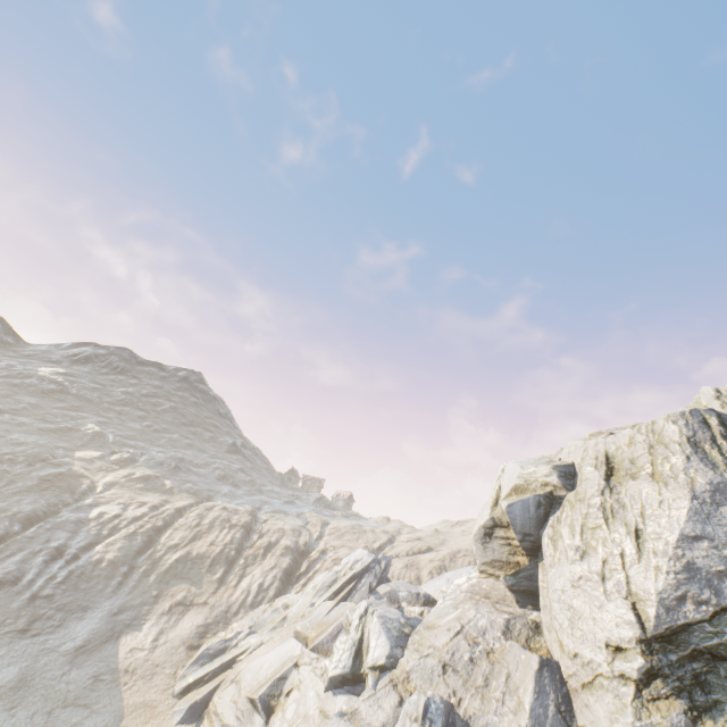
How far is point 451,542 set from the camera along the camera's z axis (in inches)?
2127

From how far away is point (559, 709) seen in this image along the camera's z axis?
1548 centimetres

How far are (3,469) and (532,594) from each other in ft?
184

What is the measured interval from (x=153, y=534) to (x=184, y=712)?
888 inches

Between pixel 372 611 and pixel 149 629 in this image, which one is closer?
pixel 372 611

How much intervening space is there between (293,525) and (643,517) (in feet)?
150

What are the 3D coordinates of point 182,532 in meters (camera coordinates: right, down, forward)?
(-21.35, 19.88, 42.84)

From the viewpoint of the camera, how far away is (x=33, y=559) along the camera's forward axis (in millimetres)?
31562

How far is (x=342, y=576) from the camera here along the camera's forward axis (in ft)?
103

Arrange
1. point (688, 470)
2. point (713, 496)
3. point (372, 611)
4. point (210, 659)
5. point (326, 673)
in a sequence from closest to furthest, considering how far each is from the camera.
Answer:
1. point (713, 496)
2. point (688, 470)
3. point (326, 673)
4. point (372, 611)
5. point (210, 659)

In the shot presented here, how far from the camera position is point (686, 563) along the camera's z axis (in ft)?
45.3

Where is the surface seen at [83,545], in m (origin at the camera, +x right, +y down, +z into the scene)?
(-27.13, 17.66, 35.22)

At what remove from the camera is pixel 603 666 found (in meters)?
14.4

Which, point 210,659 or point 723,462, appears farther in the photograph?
point 210,659

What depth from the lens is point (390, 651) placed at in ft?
69.3

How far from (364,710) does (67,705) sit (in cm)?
1842

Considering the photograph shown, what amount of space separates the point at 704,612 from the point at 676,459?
5.90m

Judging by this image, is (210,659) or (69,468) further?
(69,468)

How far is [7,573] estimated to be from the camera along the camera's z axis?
29156mm

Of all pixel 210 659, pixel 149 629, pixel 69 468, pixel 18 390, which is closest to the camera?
pixel 210 659

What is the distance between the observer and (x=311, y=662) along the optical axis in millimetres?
23281

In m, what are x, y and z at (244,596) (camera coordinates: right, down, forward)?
(-11.45, 22.52, 35.06)

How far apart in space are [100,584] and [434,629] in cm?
2947
